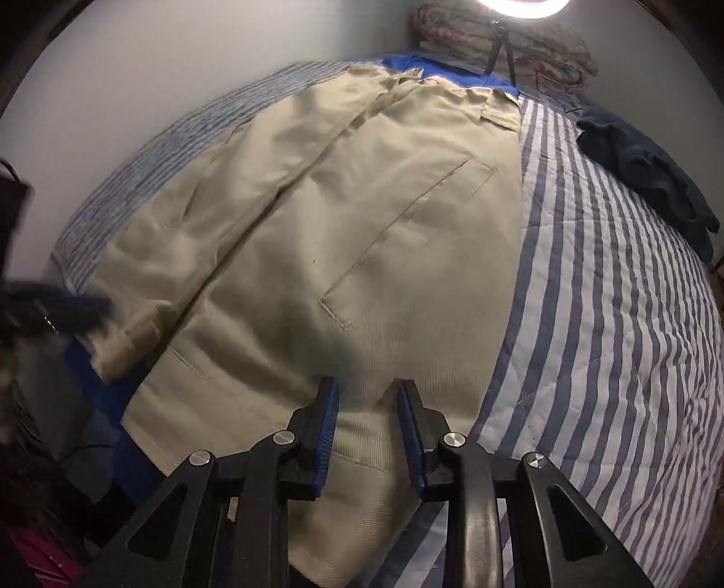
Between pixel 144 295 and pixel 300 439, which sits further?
pixel 144 295

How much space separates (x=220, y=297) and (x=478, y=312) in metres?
0.149

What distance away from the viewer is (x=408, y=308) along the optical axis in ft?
0.477

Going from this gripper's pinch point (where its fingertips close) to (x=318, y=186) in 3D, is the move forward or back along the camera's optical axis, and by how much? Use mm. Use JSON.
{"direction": "forward", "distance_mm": 48}

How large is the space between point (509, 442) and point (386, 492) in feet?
0.235

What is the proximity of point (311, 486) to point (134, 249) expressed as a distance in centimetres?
19.6

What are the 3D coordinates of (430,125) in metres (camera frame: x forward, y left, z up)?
(0.240, -0.074, 0.198)

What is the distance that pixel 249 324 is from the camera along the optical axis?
0.142 m

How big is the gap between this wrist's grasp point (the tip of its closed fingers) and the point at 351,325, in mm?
32

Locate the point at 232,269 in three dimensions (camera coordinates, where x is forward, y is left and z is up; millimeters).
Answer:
(149, 75, 25)

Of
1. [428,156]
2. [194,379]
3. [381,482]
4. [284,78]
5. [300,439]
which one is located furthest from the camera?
[284,78]

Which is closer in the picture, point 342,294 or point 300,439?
point 300,439

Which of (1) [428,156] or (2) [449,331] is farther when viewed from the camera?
(1) [428,156]

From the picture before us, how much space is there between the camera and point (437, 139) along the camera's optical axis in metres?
0.218

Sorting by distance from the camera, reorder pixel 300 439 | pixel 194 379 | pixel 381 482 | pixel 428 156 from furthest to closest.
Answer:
pixel 428 156, pixel 194 379, pixel 381 482, pixel 300 439

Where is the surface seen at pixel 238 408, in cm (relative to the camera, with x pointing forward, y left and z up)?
(11.8, 5.8, -4.6)

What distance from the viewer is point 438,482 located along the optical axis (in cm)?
6.3

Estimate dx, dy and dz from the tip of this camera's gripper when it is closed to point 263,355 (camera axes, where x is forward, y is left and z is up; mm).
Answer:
(4, 50, 15)

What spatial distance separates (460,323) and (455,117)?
0.261 m

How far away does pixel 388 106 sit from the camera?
264 millimetres

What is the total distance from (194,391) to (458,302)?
0.154 m

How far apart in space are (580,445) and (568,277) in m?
0.120

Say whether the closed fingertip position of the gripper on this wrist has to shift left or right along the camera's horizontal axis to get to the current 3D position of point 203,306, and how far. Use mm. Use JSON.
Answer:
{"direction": "left", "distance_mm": 89}

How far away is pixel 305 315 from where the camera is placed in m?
0.138

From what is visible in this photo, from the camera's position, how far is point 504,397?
130 millimetres

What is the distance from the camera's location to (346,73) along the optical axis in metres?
0.312

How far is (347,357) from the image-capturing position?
0.127 meters
